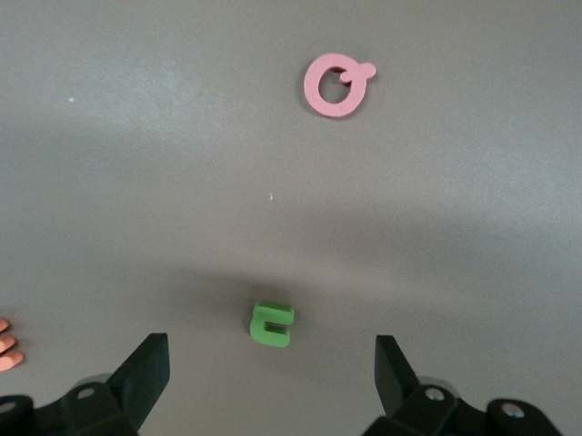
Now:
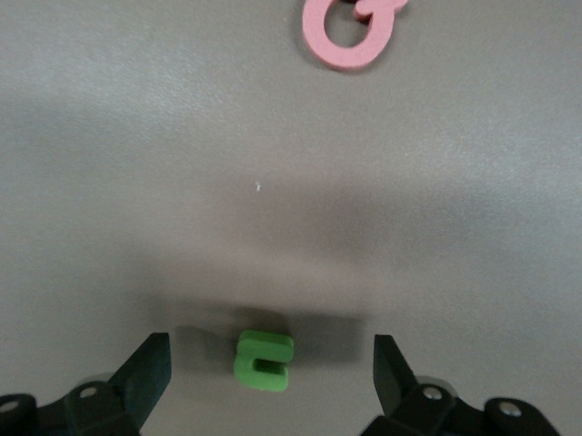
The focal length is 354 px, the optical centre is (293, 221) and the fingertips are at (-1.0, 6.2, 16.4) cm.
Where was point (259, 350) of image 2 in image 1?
[268, 315]
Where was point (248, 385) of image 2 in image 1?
[259, 341]
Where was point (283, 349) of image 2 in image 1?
[286, 314]
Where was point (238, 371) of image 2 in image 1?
[252, 330]
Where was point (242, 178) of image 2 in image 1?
[259, 190]
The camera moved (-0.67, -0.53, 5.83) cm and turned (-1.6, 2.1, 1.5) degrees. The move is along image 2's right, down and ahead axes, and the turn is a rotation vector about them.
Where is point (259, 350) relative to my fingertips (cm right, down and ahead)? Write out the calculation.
Same point in image 1: (268, 315)
Lens distortion: small
Without the rotation = (268, 315) rotated by (1.6, -2.1, -1.5) degrees = (257, 306)
Disparity in y = 306 - 350 = -44 px
Pixels from centre = 306 - 221 = 85 px
Depth = (focal length × move down - pixels from centre × move ahead) / disparity = (354 × (-0.53) - 85 × 5.83) / (-44) = (-187.62 - 495.55) / (-44) = -683.17 / (-44) = 15.5 cm
Right of the camera = (x - centre x) × depth / focal length = (259 - 293) × 15.5 / 354 = -1.5 cm
Down from the camera = (y - centre y) × depth / focal length = (350 - 221) × 15.5 / 354 = 5.6 cm
Offset = (right, down, depth) - fingertips = (-1.5, 5.6, 15.5) - (-1.0, 6.2, 16.4) = (-0.5, -0.6, -0.9) cm
If I closed now, would that point be between the fingertips? yes
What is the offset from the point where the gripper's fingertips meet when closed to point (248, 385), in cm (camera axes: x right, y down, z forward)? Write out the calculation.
Same point in image 1: (259, 341)
Lens distortion: small
Without the rotation = (259, 341) rotated by (1.6, -2.1, -1.5) degrees = (249, 332)
Disparity in y = 332 - 385 = -53 px
Pixels from centre = 332 - 221 = 111 px
Depth = (focal length × move down - pixels from centre × move ahead) / disparity = (354 × (-0.53) - 111 × 5.83) / (-53) = (-187.62 - 647.13) / (-53) = -834.75 / (-53) = 15.8 cm
Right of the camera = (x - centre x) × depth / focal length = (248 - 293) × 15.8 / 354 = -2.0 cm
Down from the camera = (y - centre y) × depth / focal length = (385 - 221) × 15.8 / 354 = 7.3 cm
Offset = (right, down, depth) - fingertips = (-2.0, 7.3, 15.8) - (-1.0, 6.2, 16.4) = (-1.0, 1.1, -0.6) cm
If I closed now, would that point be between the fingertips? maybe
